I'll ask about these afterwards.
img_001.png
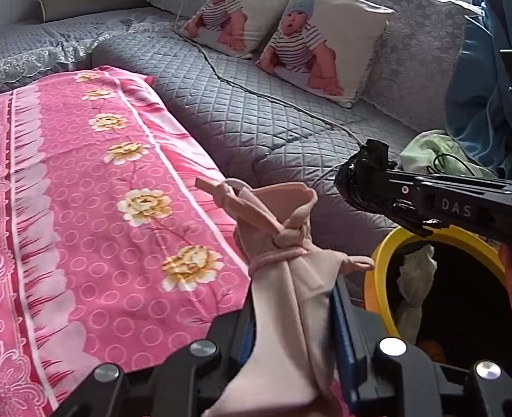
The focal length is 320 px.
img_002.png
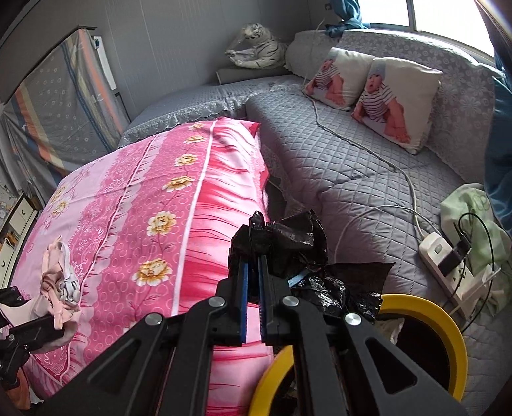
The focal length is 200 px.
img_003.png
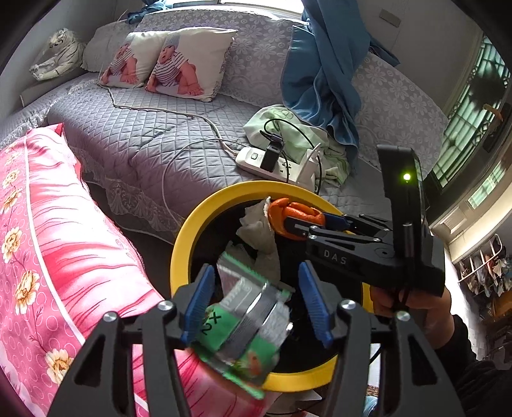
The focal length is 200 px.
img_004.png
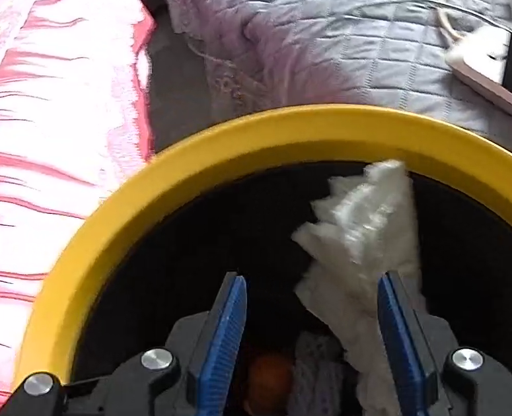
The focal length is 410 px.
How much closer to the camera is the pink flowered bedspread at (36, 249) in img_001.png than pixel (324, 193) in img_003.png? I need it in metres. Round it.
0.24
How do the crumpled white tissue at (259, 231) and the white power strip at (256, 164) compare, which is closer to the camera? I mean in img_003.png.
crumpled white tissue
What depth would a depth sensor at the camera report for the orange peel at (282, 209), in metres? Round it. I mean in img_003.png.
0.24
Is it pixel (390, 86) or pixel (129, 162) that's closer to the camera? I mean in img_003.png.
pixel (129, 162)
